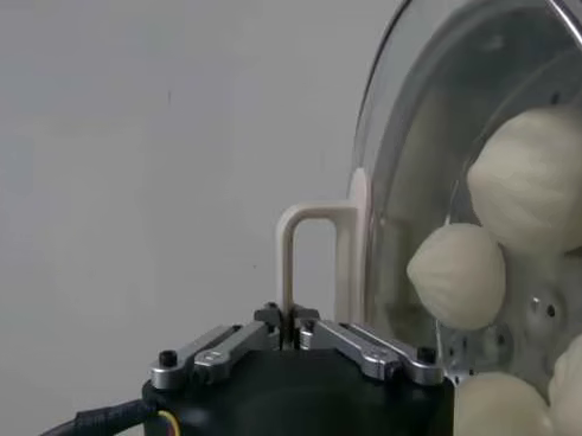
Q1. Find the depth of the point at (36, 32). Measure in millimetres.
A1. 497 millimetres

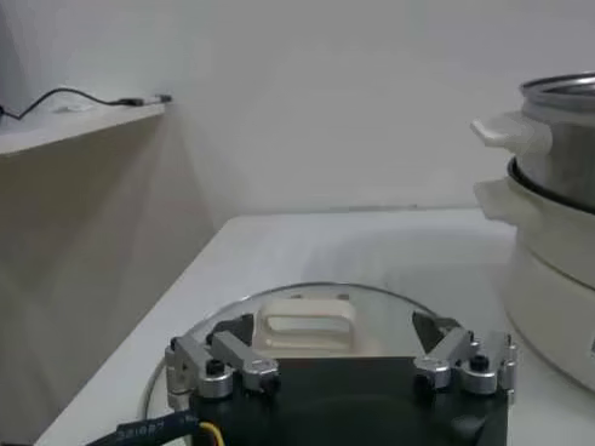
Q2. Find the depth of the point at (310, 310). Measure in millimetres.
A2. 320 millimetres

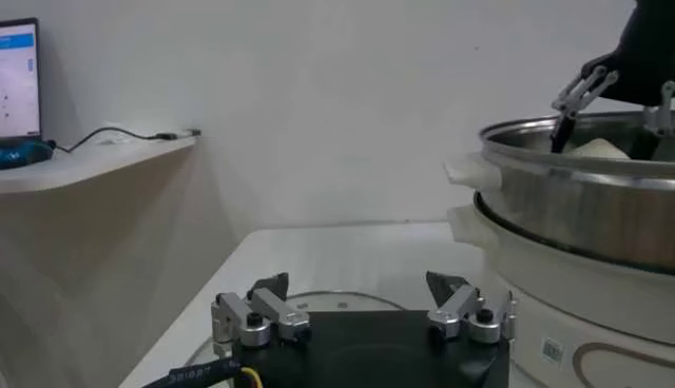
Q3. Find the depth of the point at (409, 135). Measure in millimetres.
A3. 665 millimetres

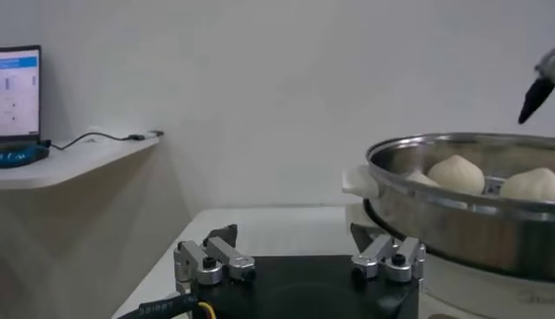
Q4. Find the depth of the point at (163, 229). Measure in millimetres.
A4. 830 millimetres

